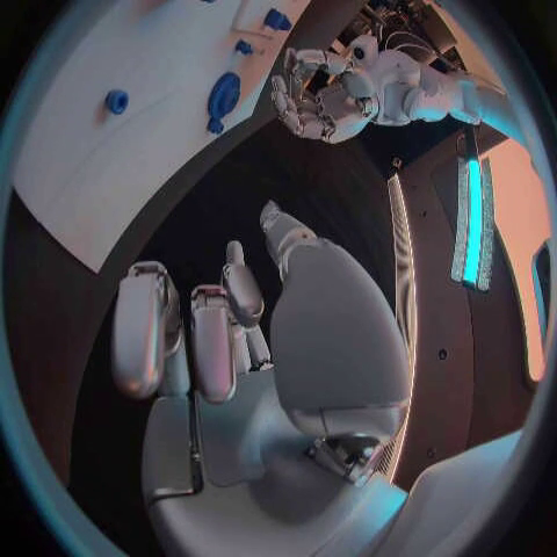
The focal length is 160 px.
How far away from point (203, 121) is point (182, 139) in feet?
0.132

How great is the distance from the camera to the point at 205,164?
284 mm

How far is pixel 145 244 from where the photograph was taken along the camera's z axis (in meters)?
0.210

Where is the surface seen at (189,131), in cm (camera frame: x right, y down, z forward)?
(-11.8, -16.0, 15.8)

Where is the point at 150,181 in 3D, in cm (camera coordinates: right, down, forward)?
(-15.9, -9.7, 14.5)

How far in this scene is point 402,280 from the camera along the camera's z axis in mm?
1668

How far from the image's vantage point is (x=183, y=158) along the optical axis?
0.186 m

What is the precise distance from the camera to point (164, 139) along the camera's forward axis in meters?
0.126

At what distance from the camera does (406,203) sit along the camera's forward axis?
181.3 centimetres

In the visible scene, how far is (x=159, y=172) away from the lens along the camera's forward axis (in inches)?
6.02

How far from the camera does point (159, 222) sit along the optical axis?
0.739ft

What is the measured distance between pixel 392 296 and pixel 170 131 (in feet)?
7.305

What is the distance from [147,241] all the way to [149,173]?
0.382ft

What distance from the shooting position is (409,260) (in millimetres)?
1636

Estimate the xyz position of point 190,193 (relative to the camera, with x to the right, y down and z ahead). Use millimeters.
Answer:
(-177, -140, 278)

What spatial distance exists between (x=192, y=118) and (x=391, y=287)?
2166 mm
